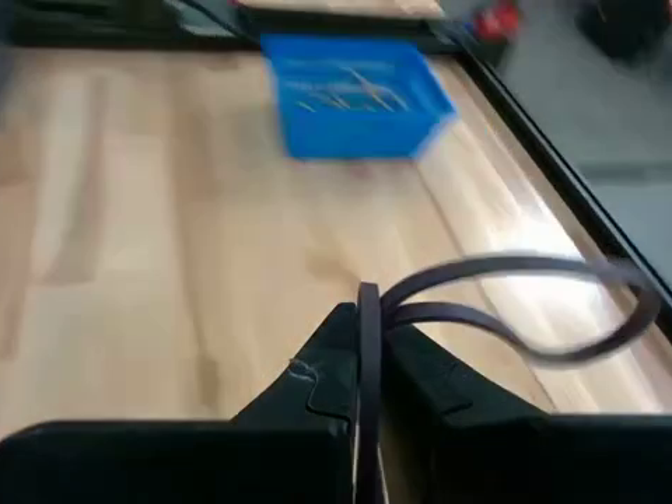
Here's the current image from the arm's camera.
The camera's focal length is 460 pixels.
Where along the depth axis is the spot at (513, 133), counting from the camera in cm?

Around 49.7 cm

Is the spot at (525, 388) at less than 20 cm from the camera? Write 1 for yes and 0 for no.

0

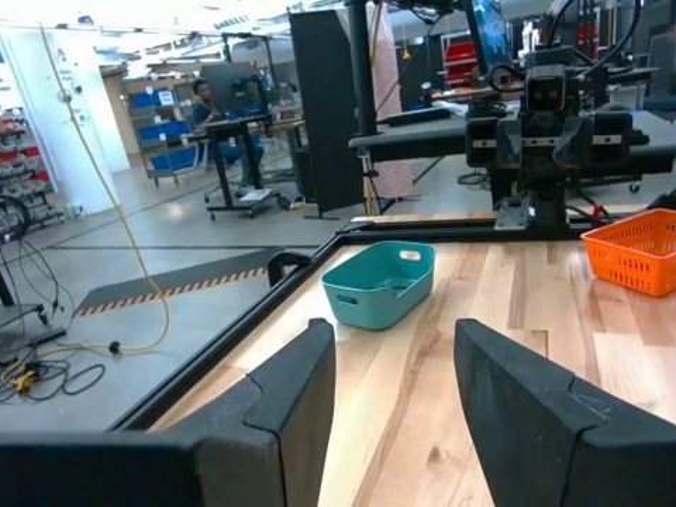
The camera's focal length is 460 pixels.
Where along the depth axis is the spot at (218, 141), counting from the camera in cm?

Around 474.2 cm

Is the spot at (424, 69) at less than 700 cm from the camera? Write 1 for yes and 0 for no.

1

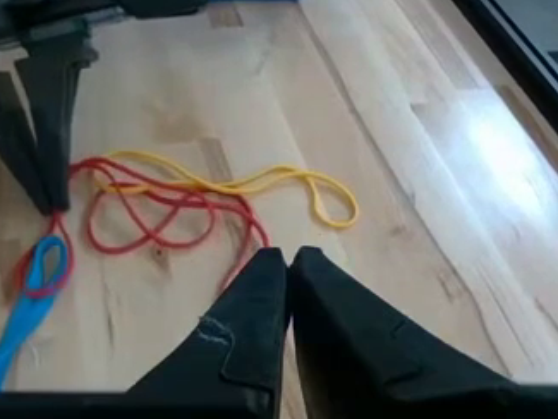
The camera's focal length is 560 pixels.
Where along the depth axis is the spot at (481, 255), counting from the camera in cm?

Around 30.7 cm

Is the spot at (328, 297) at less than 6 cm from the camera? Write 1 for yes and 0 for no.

0

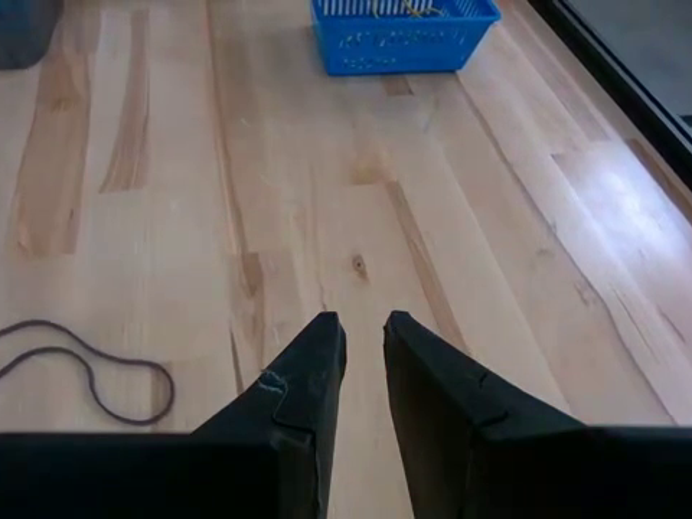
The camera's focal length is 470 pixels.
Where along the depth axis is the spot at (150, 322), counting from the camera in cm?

Around 26.0 cm

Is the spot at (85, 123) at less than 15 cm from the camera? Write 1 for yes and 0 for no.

0

